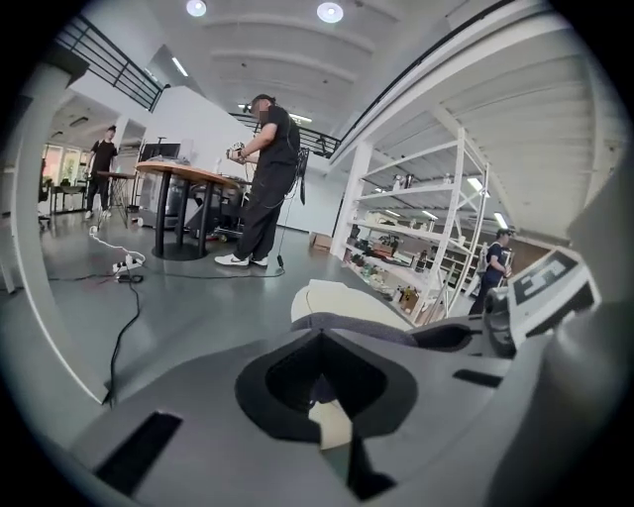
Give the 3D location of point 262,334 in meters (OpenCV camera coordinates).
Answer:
(-0.272, 0.382, 0.643)

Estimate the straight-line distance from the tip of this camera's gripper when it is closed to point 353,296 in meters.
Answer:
0.25

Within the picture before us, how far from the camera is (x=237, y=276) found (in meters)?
1.10

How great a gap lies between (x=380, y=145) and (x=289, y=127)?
2700mm

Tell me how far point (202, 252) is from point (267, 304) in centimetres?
94.7

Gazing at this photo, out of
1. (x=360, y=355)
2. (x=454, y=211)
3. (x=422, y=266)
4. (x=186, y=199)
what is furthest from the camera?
(x=422, y=266)

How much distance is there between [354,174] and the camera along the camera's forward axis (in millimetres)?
2588

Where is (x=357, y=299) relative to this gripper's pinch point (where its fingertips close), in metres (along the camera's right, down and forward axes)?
(0.081, 0.051, 0.223)

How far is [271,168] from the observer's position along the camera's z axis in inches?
41.55

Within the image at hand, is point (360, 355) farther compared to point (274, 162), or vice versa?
point (274, 162)

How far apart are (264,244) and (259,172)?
62.0cm

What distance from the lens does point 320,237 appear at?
3025 mm

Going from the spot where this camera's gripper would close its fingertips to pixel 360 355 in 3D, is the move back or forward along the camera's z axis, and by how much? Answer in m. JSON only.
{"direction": "back", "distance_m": 0.037}

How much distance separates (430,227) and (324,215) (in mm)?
4968

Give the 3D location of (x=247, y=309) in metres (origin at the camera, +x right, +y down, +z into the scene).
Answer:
(-0.409, 0.313, 0.779)

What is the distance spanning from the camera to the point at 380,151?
2.92 meters

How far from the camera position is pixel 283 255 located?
6.677 ft

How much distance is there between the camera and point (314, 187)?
226.29 inches

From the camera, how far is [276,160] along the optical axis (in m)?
1.04

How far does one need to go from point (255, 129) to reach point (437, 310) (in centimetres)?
664.1

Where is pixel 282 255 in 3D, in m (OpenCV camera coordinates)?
(-0.495, 0.017, 2.020)

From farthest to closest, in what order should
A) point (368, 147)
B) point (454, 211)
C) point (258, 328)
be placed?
1. point (368, 147)
2. point (454, 211)
3. point (258, 328)

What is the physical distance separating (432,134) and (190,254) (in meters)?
3.78

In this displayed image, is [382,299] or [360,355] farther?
[382,299]

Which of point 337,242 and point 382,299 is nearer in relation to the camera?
point 382,299

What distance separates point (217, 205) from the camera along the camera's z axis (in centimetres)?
166.7

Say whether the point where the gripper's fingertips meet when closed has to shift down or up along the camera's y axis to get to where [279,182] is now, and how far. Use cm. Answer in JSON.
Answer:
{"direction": "up", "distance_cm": 63.3}
